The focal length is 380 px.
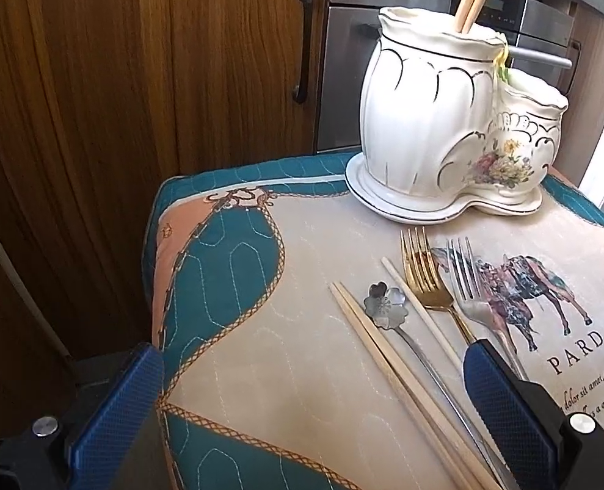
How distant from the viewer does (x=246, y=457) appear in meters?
0.150

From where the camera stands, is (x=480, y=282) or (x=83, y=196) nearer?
(x=480, y=282)

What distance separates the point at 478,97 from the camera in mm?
198

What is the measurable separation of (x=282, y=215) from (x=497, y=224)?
0.599ft

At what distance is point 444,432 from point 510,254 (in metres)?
0.164

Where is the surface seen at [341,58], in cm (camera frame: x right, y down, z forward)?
(5.0, -24.1, 44.1)

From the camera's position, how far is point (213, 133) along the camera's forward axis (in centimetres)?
44.2

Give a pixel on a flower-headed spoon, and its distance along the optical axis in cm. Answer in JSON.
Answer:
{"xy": [385, 299], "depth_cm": 22.5}

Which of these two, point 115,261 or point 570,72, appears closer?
point 115,261

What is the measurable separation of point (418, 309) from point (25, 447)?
0.694 feet

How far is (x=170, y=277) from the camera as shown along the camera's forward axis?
0.771ft

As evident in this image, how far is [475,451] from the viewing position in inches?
6.07

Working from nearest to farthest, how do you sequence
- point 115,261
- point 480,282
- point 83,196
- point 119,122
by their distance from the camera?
point 480,282 < point 119,122 < point 83,196 < point 115,261

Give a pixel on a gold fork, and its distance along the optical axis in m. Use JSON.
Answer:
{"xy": [428, 270], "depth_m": 0.247}

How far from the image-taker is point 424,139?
0.216 metres

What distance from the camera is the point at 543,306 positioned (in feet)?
0.744

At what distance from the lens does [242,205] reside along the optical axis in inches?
11.00

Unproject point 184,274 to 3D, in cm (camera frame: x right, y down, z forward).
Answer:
(-7.5, 1.9, 23.2)

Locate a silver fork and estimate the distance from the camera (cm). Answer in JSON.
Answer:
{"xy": [468, 273], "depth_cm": 24.6}

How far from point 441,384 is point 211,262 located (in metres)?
0.158
